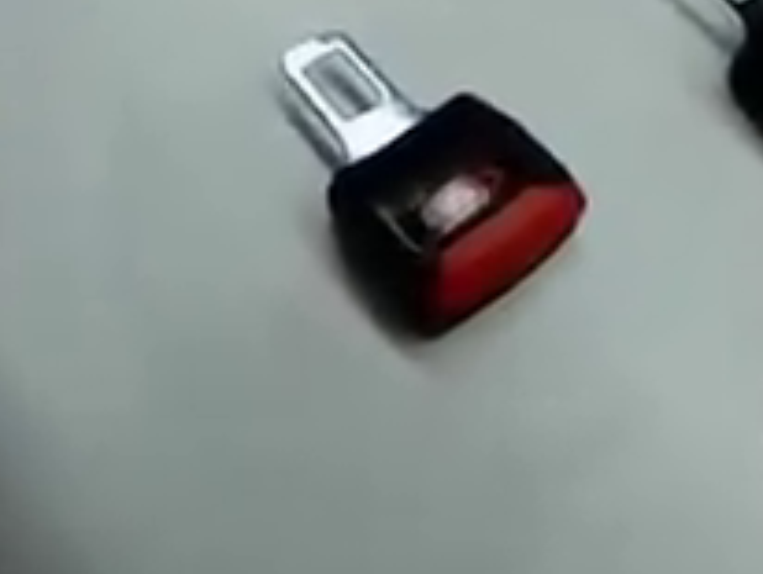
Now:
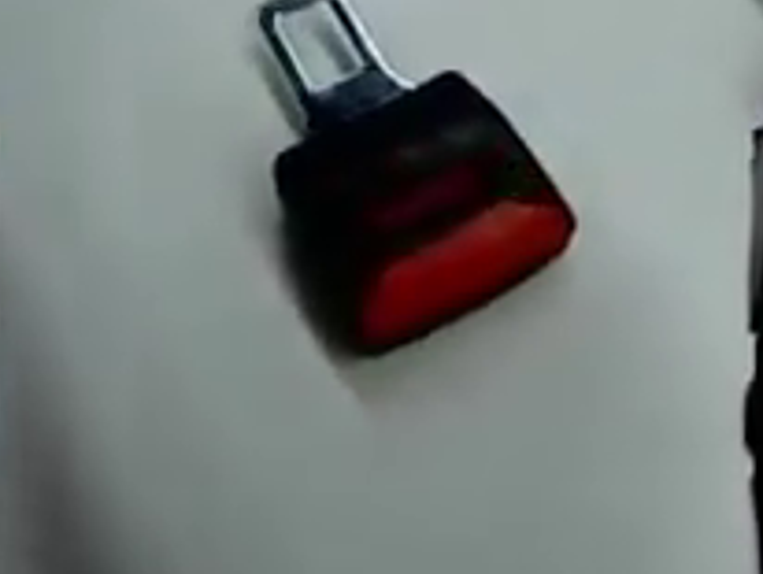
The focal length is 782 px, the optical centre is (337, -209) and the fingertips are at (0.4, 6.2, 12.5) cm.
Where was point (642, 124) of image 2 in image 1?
[613, 127]
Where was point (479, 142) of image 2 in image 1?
[500, 145]
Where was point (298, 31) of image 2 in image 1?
[318, 76]
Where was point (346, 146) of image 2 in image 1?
[388, 163]
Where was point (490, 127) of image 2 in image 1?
[506, 132]
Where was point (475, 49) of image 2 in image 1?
[472, 74]
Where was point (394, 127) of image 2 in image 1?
[425, 143]
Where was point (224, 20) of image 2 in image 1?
[245, 74]
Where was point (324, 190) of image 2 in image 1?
[376, 202]
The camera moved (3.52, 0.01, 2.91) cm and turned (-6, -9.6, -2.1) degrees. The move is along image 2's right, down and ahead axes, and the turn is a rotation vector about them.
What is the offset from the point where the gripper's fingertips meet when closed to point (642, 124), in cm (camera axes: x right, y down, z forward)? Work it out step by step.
In image 1: (613, 127)
Lens distortion: large, but it mostly cancels out here
Corrected for the turn = (613, 127) rotated by (6, 9.6, 2.1) degrees = (744, 67)
Disparity in x = 744 − 642 = 102 px
Pixels from centre = 744 − 337 = 407 px
Depth = (focal length × move right − pixels from centre × move ahead) / disparity = (782 × 3.52 − 407 × 2.91) / 102 = (2752.64 − 1184.37) / 102 = 1568.27 / 102 = 15.4 cm
Right of the camera ≈ 6.8 cm
Down from the camera ≈ 7.4 cm
Offset = (right, down, depth) − fingertips = (6.8, 7.4, 15.4) − (0.4, 6.2, 12.5) = (6.4, 1.2, 2.9) cm
Is that point where the fingertips would close? no
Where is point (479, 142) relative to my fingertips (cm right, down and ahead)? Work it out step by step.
In image 1: (500, 145)
Lens distortion: large, but it mostly cancels out here
Corrected for the turn = (500, 145) rotated by (6, 9.6, 2.1) degrees = (621, 73)
Disparity in x = 621 − 479 = 142 px
Pixels from centre = 621 − 337 = 284 px
Depth = (focal length × move right − pixels from centre × move ahead) / disparity = (782 × 3.52 − 284 × 2.91) / 142 = (2752.64 − 826.44) / 142 = 1926.2 / 142 = 13.6 cm
Right of the camera ≈ 2.7 cm
Down from the camera ≈ 6.6 cm
Offset = (right, down, depth) − fingertips = (2.7, 6.6, 13.6) − (0.4, 6.2, 12.5) = (2.3, 0.4, 1.1) cm
Is that point where the fingertips would close? maybe
